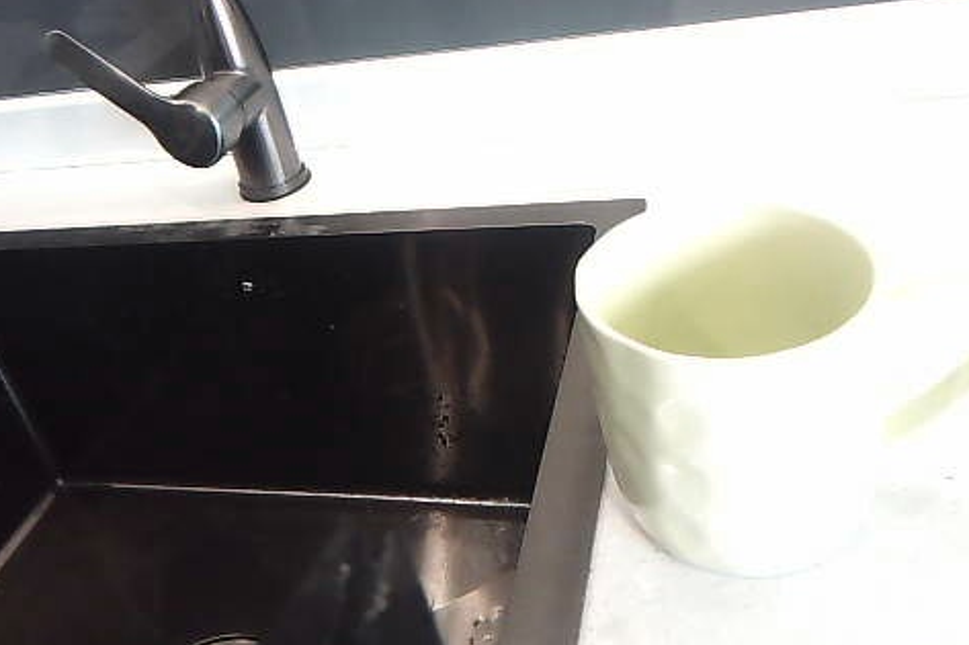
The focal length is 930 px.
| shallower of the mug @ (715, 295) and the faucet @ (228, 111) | mug |
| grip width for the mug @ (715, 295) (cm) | 10.8 |
